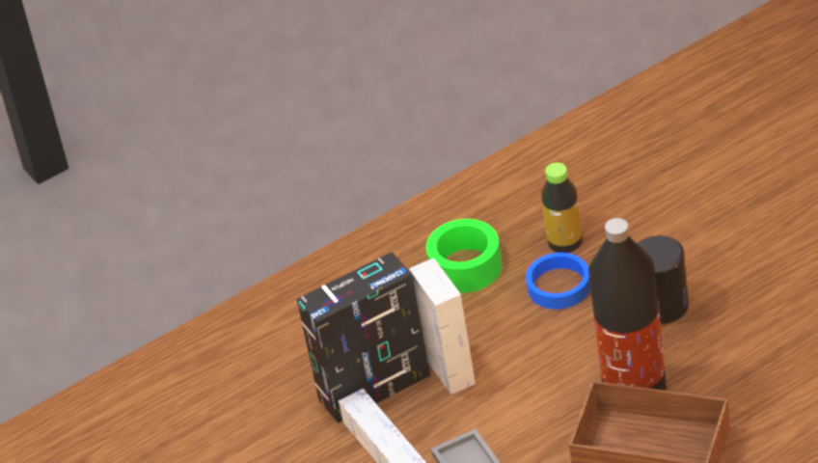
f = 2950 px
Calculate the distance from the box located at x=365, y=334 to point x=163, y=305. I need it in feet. Looks like 4.5 feet.
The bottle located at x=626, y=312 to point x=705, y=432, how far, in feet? 0.7 feet
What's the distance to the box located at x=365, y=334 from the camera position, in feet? 13.2 feet, roughly.
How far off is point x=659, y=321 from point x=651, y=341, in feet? Around 0.1 feet.
